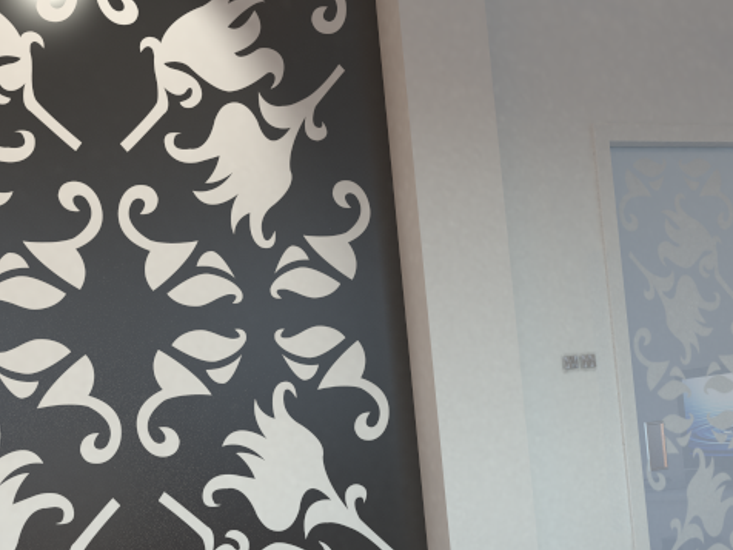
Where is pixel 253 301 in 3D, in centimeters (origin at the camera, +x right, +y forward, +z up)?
(-44, 536, -10)

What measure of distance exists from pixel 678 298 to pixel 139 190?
8.46 feet

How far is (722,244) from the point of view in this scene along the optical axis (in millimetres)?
6473

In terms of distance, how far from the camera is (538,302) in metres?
5.90

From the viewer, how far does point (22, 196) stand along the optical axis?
16.6ft

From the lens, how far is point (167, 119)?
5330 millimetres

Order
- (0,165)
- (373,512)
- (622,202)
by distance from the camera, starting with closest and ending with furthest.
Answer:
(0,165), (373,512), (622,202)

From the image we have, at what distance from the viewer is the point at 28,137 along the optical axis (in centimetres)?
510

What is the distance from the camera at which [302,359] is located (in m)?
5.41

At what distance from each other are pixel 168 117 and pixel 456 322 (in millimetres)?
1386

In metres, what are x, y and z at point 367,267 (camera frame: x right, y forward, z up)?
(0.00, 5.59, 0.03)

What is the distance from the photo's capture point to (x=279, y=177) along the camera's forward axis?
549 centimetres

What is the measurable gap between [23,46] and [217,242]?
101 cm

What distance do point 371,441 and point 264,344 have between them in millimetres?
595

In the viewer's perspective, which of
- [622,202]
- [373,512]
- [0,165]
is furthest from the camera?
[622,202]

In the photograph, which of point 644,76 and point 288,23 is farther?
point 644,76

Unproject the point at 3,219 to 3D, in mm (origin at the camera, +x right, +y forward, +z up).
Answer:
(-1324, 5012, 200)

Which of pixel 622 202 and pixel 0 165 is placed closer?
pixel 0 165

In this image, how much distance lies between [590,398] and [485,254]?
0.86 metres

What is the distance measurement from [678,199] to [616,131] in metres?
0.49

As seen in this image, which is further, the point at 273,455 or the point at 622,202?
the point at 622,202

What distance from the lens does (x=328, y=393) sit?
5.43m

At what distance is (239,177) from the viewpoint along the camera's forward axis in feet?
17.8
